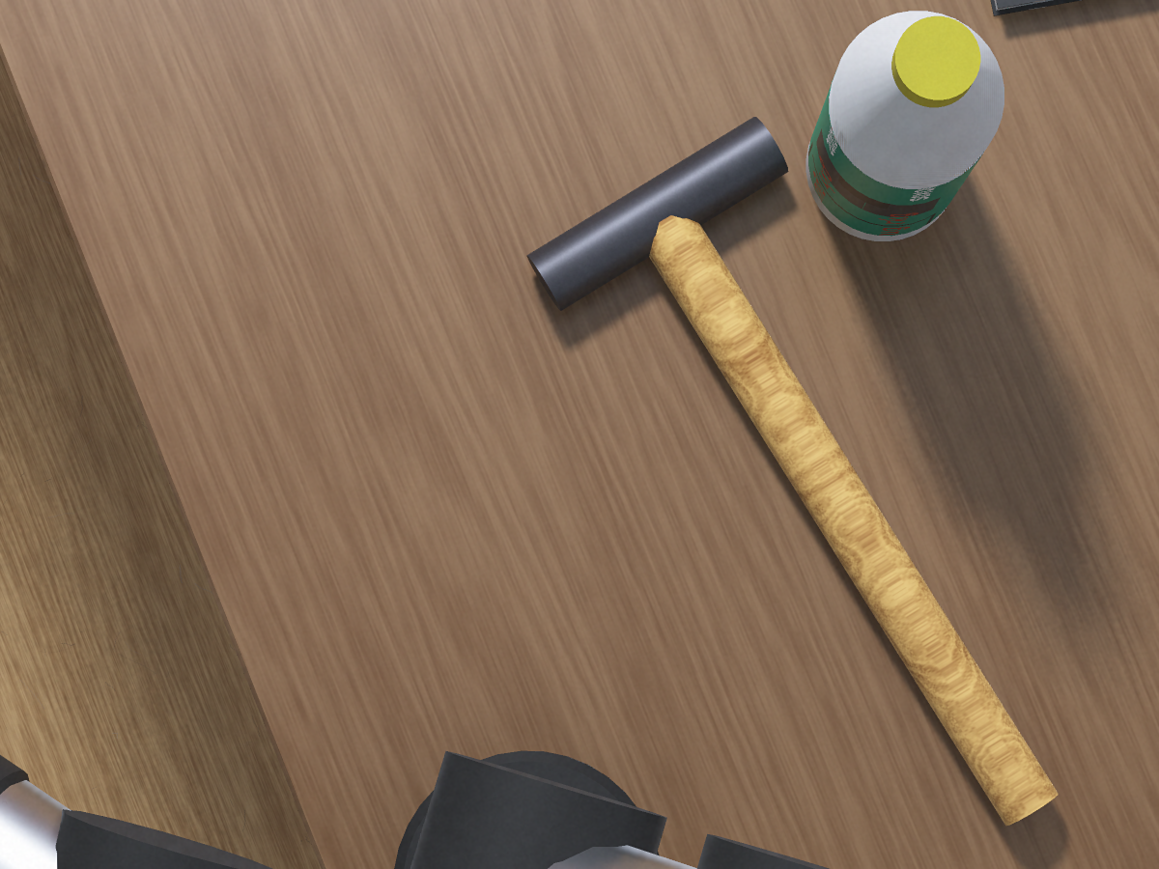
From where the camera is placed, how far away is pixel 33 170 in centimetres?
204.4

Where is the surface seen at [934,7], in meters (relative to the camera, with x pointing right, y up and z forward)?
(0.148, 0.179, 1.285)

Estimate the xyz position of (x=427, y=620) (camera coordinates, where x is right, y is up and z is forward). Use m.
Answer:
(-0.062, -0.076, 1.260)

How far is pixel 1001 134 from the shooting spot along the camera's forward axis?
1279 millimetres

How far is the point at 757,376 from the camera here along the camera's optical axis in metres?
1.244

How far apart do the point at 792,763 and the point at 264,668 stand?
21.9cm

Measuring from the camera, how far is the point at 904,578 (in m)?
1.237

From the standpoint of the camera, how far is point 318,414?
126.9 cm

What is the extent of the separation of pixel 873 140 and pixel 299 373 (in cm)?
27.9

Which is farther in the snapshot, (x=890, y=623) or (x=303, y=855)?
(x=303, y=855)

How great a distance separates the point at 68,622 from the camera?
2014 millimetres

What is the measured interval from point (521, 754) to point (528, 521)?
10.1cm

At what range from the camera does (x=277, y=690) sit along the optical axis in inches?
49.50

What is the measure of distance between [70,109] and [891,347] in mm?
356

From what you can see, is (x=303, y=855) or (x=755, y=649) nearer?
(x=755, y=649)

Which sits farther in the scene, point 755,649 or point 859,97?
point 755,649

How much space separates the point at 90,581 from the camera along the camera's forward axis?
2016 millimetres
